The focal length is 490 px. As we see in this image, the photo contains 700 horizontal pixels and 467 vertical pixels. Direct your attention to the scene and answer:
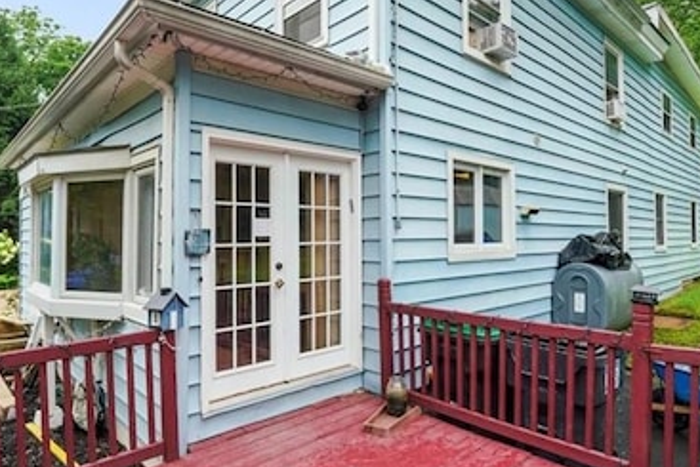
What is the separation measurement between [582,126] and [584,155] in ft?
1.40

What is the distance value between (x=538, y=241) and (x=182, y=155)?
15.4 feet

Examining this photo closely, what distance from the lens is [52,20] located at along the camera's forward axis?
847 inches

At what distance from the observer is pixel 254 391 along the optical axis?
3622 mm

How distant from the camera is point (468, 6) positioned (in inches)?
205

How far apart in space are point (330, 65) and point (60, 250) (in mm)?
3043

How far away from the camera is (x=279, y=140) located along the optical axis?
377cm

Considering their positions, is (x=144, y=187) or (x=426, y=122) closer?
(x=144, y=187)

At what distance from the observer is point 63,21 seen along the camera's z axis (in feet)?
71.1

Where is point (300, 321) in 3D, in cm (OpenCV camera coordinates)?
(-40, 72, 395)

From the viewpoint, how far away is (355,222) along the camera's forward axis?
170 inches

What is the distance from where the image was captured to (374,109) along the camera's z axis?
434cm

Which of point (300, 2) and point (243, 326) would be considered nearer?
point (243, 326)

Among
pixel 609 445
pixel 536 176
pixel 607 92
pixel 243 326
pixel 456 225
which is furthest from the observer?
pixel 607 92

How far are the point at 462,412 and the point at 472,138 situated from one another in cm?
289

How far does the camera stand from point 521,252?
5917mm

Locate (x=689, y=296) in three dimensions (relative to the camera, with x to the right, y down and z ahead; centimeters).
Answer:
(692, 129, 979)

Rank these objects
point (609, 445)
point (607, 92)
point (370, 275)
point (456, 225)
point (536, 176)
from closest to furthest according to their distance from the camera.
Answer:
point (609, 445) → point (370, 275) → point (456, 225) → point (536, 176) → point (607, 92)

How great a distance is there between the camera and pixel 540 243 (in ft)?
20.7

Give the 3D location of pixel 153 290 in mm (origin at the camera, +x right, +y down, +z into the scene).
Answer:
(-1438, 425, 3613)

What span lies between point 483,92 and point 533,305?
2.75m

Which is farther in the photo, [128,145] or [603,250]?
[603,250]

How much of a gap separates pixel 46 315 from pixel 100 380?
109 cm
